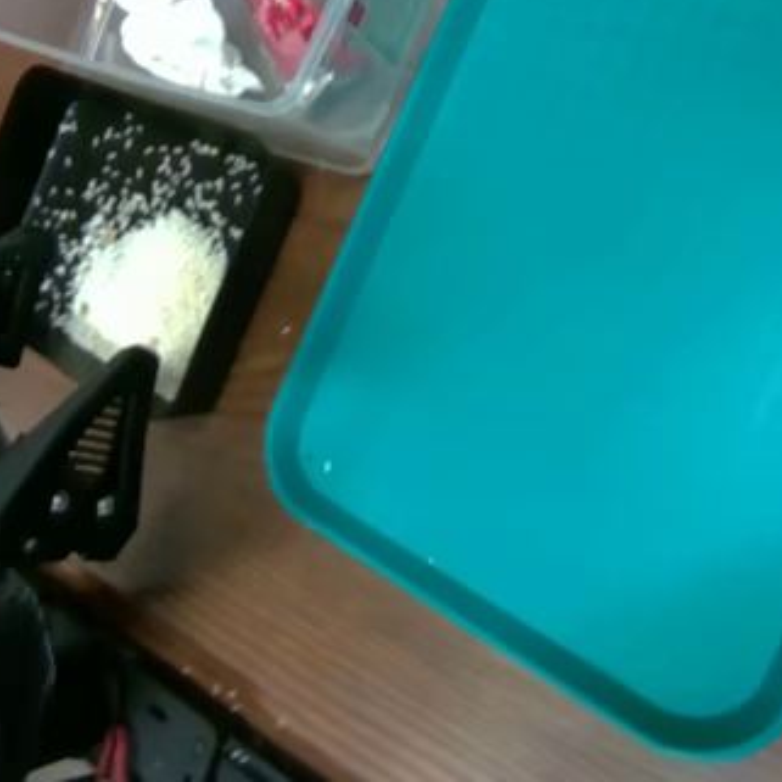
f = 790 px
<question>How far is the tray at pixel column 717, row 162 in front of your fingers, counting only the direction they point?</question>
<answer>12.6in from the fingertips.</answer>
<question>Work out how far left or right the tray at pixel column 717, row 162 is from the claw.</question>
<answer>For the tray at pixel column 717, row 162: 5.6in to the right.</answer>
